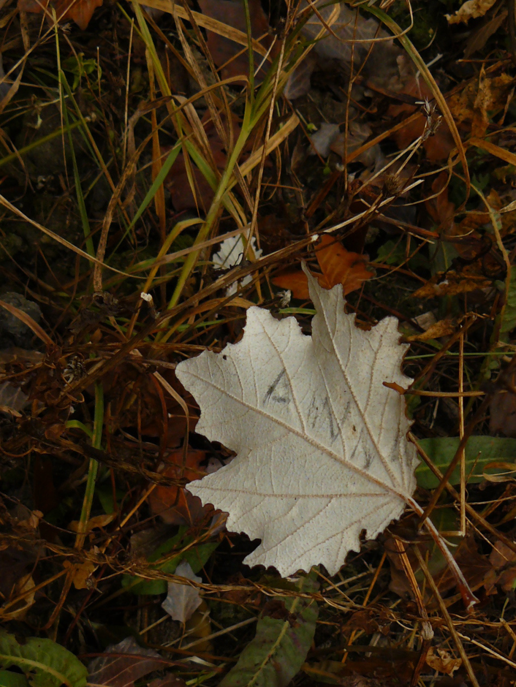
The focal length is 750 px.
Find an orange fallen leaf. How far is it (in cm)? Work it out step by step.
Pixel: (330, 270)
Edges: (275, 284), (365, 260)
Apparent size = √((365 − 275)² + (284 − 260)²) = 93 px
Real size ≈ 2.7 cm
Depth = focal length × real size / apparent size = 750 × 2.7 / 93 = 21.8 cm
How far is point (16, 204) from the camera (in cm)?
22.6
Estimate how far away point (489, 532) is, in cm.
22.0
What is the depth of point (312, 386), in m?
0.19
